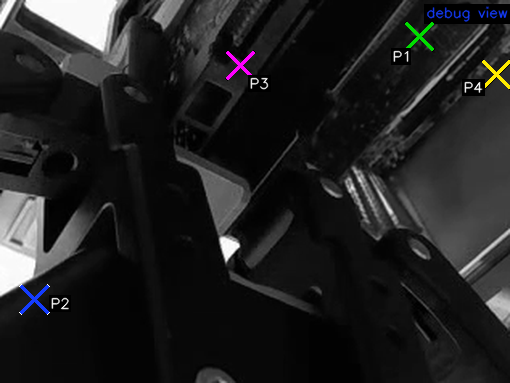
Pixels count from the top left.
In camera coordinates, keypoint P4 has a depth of 507 millimeters.
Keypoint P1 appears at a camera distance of 457 millimeters.
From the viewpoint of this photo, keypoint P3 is 122 millimeters away.
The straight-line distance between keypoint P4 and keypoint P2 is 491 millimeters.
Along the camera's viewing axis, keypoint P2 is 74 millimeters out.
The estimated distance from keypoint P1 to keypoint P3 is 364 millimeters.
